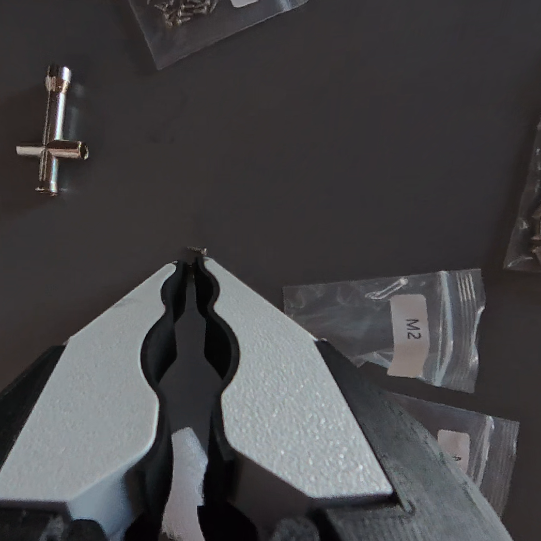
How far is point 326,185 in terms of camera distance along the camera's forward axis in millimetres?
159

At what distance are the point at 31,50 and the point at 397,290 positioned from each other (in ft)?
0.53

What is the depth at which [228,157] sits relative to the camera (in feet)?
0.51

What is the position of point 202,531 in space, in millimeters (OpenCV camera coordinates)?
(-24, 90, 134)

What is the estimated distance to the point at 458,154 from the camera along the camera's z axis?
165 millimetres

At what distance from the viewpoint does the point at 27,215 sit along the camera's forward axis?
0.15 m

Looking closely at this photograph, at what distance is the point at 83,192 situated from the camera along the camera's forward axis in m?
0.15

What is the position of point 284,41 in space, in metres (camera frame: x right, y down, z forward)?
(0.003, -0.083, 0.162)

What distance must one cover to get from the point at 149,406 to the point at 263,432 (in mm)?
22

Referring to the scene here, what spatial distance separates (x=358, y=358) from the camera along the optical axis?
144mm

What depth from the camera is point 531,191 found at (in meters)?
0.17

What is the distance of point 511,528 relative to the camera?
6.12 inches

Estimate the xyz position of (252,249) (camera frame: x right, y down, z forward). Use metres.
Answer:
(-0.008, -0.007, 0.155)

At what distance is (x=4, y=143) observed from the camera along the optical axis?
0.485 feet
